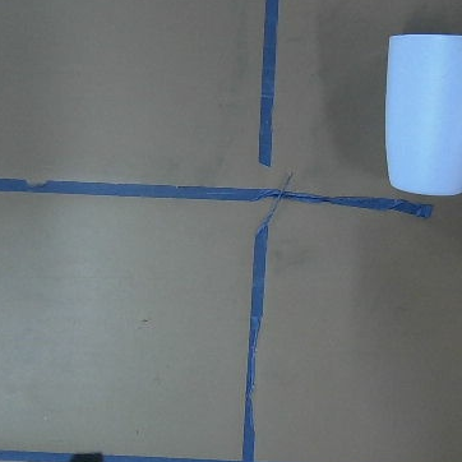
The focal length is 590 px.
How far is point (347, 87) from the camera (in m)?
0.459
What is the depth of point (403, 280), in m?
0.487
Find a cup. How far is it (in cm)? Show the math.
Pixel: (443, 75)
Opposite edges: (439, 194), (448, 34)
Span in pixels = √((448 - 439)² + (194 - 34)²) = 160 px
Physical span ≈ 10.6 cm
Distance = focal length × physical span / span in pixels = 590 × 10.6 / 160 = 39.1 cm
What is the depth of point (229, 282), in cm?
48.9
